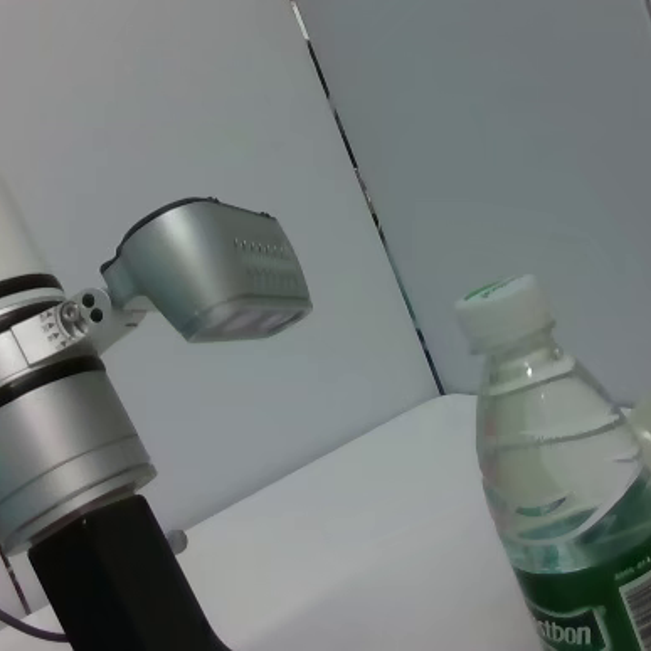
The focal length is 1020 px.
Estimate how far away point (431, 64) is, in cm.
79.3
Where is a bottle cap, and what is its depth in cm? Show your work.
Location: (502, 313)
Opposite edges: (461, 328), (542, 296)
Span in the image = √((542 - 461)² + (328 - 296)²) = 87 px
Actual span ≈ 3.1 cm
Depth = focal length × actual span / span in the image = 1020 × 3.1 / 87 = 36.3 cm
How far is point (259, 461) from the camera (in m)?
0.894
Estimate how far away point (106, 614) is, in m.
0.371
